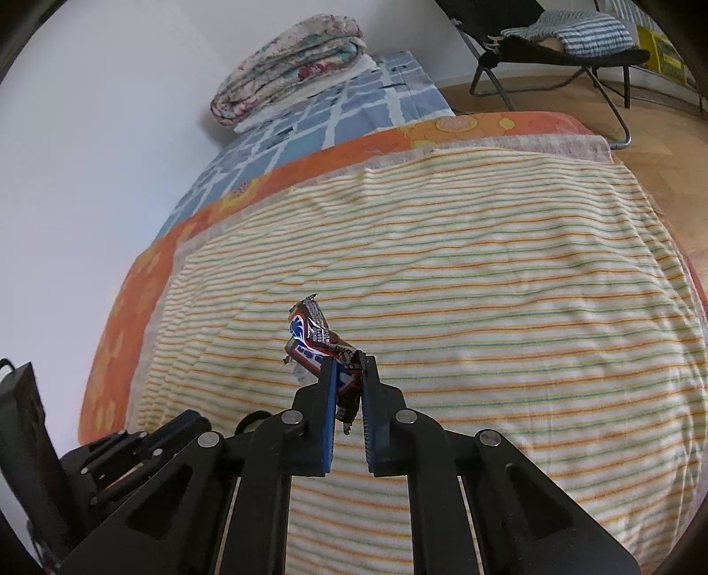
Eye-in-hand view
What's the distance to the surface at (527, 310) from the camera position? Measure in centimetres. 13.9
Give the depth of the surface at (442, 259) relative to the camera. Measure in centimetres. 18.4
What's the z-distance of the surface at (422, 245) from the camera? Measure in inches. 7.8
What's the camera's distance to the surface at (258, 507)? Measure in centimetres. 4.2
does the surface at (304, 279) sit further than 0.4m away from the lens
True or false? false
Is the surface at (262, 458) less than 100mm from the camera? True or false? true
